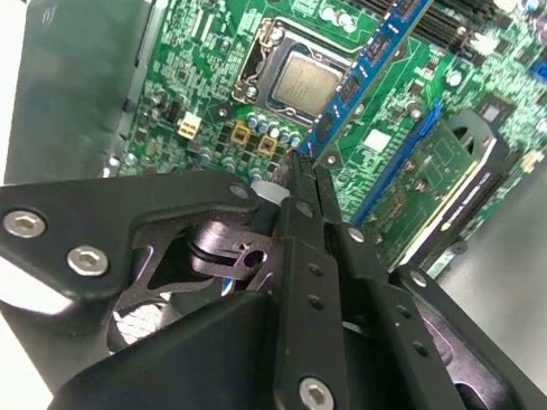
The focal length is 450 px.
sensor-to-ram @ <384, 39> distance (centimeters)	17.4
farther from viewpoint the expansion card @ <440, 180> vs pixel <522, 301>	pixel <522, 301>
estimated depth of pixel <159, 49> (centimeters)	25.3
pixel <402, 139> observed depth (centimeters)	27.8
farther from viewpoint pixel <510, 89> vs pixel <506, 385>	pixel <510, 89>
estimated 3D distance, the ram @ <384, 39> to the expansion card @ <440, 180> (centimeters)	8.5
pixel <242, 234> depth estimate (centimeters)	11.7
